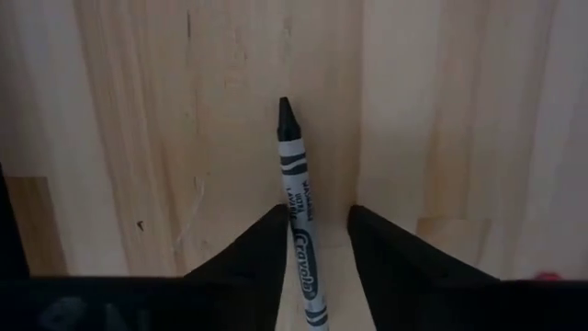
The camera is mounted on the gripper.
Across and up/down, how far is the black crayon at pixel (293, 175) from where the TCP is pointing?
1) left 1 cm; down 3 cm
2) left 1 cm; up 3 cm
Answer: 2
